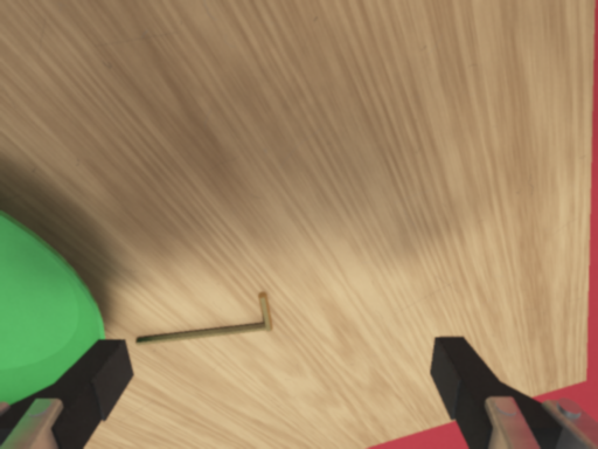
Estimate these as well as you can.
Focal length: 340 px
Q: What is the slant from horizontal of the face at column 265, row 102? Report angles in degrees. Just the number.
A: 0
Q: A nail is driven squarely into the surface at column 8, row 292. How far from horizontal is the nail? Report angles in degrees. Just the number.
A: 90
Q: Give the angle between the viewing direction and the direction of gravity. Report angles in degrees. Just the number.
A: 36
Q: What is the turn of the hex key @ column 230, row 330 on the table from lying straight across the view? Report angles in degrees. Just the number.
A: 4
